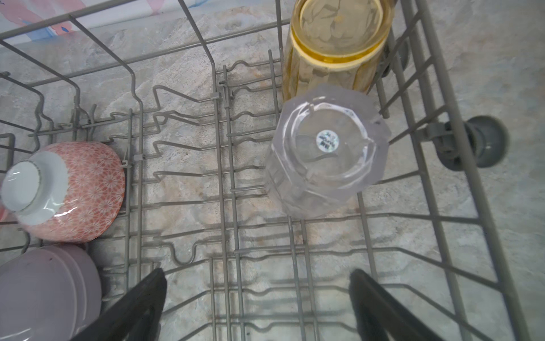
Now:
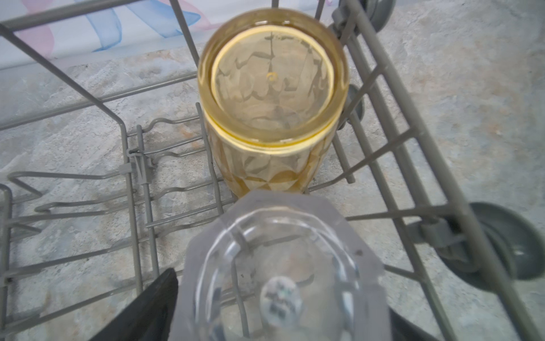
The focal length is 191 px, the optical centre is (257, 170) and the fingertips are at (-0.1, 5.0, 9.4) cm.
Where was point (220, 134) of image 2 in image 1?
[300, 53]
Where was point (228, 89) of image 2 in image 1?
[306, 30]
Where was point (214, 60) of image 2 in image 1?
[304, 3]
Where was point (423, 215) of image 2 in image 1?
[429, 120]
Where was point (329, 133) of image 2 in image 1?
[372, 57]
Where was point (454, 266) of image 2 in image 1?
[444, 157]
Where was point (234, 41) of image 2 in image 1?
out of view
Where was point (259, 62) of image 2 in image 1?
[327, 14]
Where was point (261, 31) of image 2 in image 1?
out of view
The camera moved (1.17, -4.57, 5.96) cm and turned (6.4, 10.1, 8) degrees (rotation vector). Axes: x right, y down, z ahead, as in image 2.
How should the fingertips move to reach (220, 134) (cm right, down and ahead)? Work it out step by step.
Same point in image 1: (300, 53)
Lens distortion: small, but non-square pixels can throw off triangulation
Depth by eye ≈ 7.5 cm
Right of the camera = (x - centre x) × depth / focal length = (220 - 257) × 7.5 / 191 = -1.5 cm
Down from the camera = (y - centre y) × depth / focal length = (134 - 170) × 7.5 / 191 = -1.4 cm
Offset = (right, down, depth) - fingertips = (-1.5, -1.4, 7.5) - (-0.1, 5.0, 9.4) = (-1.4, -6.4, -1.9) cm
Between the fingers? no
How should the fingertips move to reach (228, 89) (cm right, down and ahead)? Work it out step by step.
Same point in image 1: (306, 30)
Lens distortion: small, but non-square pixels can throw off triangulation
Depth by eye ≈ 7.8 cm
Right of the camera ≈ -1.2 cm
Down from the camera ≈ -3.1 cm
Offset = (right, down, depth) - fingertips = (-1.2, -3.1, 7.8) - (-0.1, 5.0, 9.4) = (-1.1, -8.1, -1.6) cm
Between the fingers? no
